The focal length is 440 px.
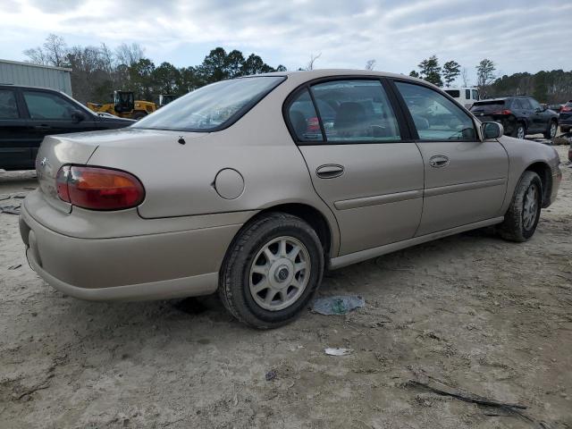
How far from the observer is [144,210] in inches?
80.0

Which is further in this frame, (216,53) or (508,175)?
(216,53)

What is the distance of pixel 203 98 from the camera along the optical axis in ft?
9.86

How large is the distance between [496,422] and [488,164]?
241cm

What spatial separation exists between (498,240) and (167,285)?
345 cm

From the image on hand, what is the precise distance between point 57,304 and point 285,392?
69.5 inches

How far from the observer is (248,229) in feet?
7.75

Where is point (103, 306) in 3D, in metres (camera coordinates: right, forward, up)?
(-1.20, 2.86, -0.60)

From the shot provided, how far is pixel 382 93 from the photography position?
3168mm

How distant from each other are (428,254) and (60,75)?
876 inches

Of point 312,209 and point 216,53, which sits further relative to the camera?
point 216,53

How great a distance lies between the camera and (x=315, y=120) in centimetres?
272

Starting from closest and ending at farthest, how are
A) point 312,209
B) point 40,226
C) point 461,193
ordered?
point 40,226 → point 312,209 → point 461,193

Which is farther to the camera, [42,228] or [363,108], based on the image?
[363,108]

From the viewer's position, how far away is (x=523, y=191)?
4.09 meters

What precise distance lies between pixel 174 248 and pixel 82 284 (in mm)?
451

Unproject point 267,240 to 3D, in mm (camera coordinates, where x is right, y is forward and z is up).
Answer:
(-102, 2422, -146)

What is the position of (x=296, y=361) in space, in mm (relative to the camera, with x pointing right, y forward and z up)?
(53, 2266, -762)

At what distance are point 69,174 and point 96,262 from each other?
454mm

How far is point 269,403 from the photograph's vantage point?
194cm

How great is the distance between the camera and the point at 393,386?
2057 millimetres

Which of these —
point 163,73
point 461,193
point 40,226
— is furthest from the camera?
point 163,73

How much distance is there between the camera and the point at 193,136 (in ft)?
7.52
